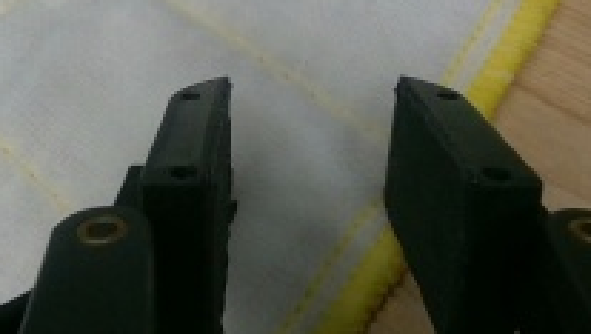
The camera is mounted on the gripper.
- For pixel column 398, row 286 and pixel column 455, row 315, which is farther from the camera?
- pixel column 398, row 286
- Pixel column 483, row 149 and pixel column 309, row 241: which is further from the camera?
- pixel column 309, row 241
- I'm trying to figure out how much farther back pixel column 12, row 69 is than pixel column 81, row 269. Any idea? Say it as you would aloud.
- sixty-one millimetres
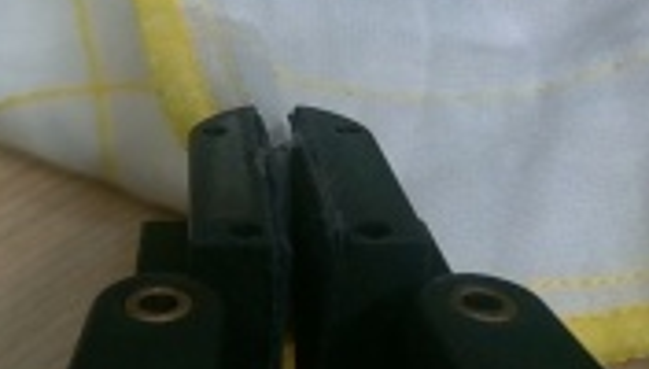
- For pixel column 625, row 367 and pixel column 252, row 230, which is farther from the camera?
- pixel column 625, row 367
- Pixel column 300, row 156 and pixel column 599, row 138: which is further from the camera?
- pixel column 599, row 138
- I'm trying to figure out how much farther back pixel column 643, row 226 is than pixel column 259, row 201. Any idea? Say it as you would aloud.
- forty-seven millimetres
